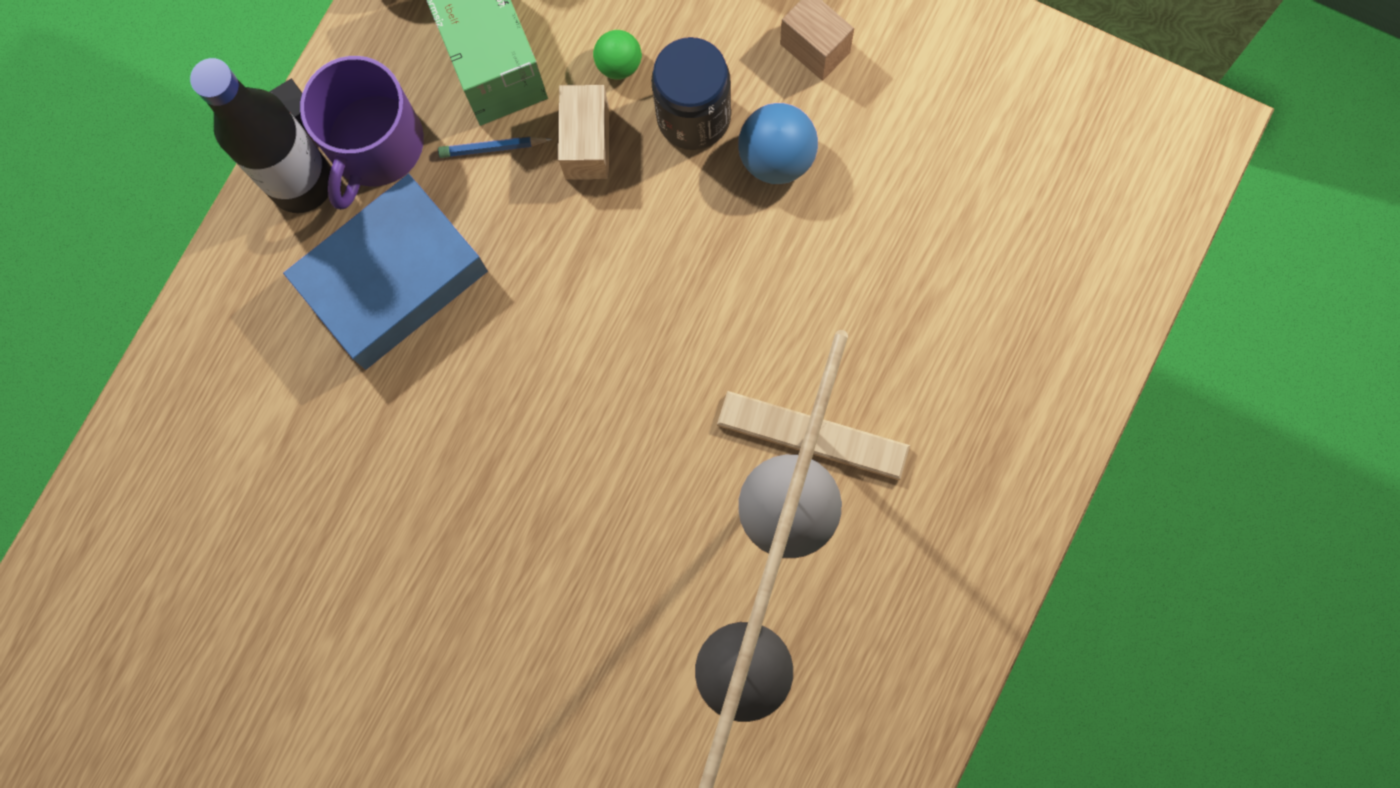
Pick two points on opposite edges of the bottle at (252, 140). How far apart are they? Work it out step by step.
True size ≈ 5.8 cm
Edges: (232, 159), (286, 109)
Size in the image = √((286 − 232)² + (159 − 109)²) = 74 px
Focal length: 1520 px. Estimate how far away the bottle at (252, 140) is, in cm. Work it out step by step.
Depth = focal length × true size ÷ size in the image = 1520 × 5.8 ÷ 74 = 119.1 cm
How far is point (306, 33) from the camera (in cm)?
224.5
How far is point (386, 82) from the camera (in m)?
1.310
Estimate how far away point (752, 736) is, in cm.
124.2
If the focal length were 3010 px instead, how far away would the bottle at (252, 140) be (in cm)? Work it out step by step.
Depth = focal length × true size ÷ size in the image = 3010 × 5.8 ÷ 74 = 235.9 cm
